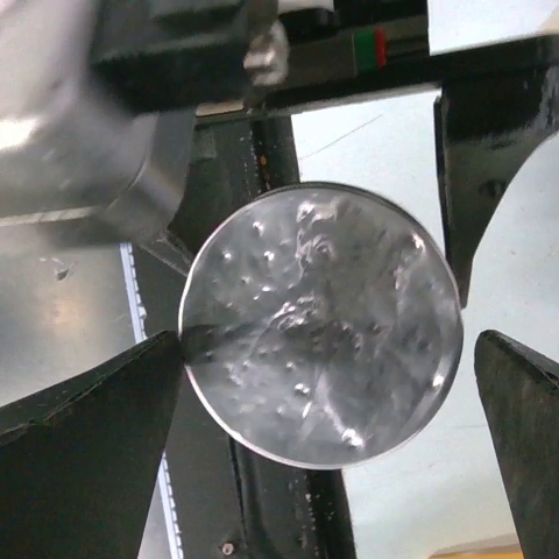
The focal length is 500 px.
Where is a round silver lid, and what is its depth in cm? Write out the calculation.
Pixel: (322, 334)
Edge pixels: (257, 199), (384, 452)
Size in the image = √((384 − 257)² + (452 − 199)²) = 283 px
Physical size ≈ 8.2 cm
Distance from the camera = focal length × physical size ÷ size in the image = 500 × 8.2 ÷ 283 = 14.5 cm
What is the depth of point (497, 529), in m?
0.401
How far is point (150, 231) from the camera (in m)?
0.068
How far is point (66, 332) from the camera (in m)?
0.434
